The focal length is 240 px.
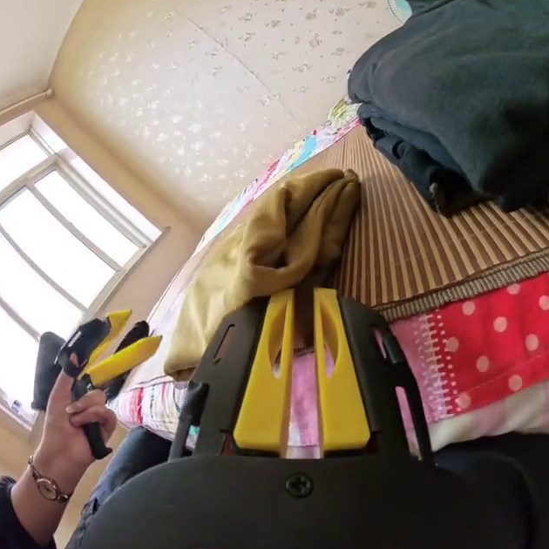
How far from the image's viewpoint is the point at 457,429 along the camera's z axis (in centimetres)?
11.3

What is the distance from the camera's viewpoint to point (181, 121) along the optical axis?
201.0cm

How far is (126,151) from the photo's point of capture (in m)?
2.333

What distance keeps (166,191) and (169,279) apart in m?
1.063

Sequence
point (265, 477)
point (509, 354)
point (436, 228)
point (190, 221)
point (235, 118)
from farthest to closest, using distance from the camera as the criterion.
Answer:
point (190, 221), point (235, 118), point (436, 228), point (509, 354), point (265, 477)

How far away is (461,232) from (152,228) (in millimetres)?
2784

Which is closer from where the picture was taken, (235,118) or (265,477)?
(265,477)

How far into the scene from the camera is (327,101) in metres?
1.624

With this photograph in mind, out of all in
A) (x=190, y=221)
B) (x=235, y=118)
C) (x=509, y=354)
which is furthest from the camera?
(x=190, y=221)

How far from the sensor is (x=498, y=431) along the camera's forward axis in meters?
0.096

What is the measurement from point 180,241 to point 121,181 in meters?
1.019

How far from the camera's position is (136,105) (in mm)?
1955

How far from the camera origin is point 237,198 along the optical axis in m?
2.267

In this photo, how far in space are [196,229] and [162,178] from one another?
711 millimetres

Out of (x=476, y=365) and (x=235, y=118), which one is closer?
(x=476, y=365)

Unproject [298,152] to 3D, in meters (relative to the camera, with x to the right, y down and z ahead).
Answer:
(0.154, -0.862, 1.598)

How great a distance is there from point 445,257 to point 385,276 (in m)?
0.058

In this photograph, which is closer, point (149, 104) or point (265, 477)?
point (265, 477)

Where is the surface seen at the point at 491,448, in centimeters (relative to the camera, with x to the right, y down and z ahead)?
(14.6, 11.7, 9.5)

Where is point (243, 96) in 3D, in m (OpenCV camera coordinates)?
(-0.287, -1.495, 1.753)

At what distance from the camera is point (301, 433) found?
200mm

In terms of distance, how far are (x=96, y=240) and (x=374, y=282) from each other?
9.369 feet

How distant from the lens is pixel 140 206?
2.446 meters
